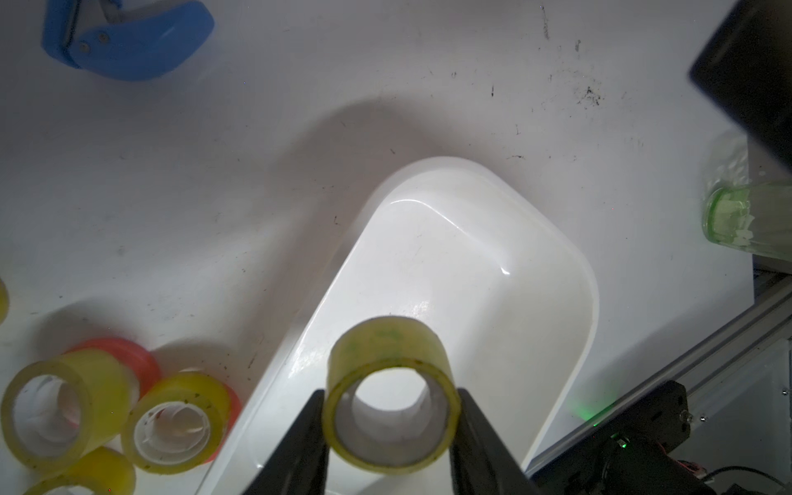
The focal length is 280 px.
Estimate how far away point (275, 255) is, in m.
0.178
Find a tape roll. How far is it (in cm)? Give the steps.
Location: (425, 434)
Edges: (327, 387), (460, 403)
Span in the image = √((460 - 327)² + (403 - 387)²) = 134 px
Real span ≈ 3.8 cm
Distance from the camera = focal length · real span / span in the image = 280 · 3.8 / 134 = 7.9 cm
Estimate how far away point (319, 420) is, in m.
0.080
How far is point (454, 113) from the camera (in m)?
0.197
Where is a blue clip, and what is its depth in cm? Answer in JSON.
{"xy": [138, 48], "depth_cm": 13.2}
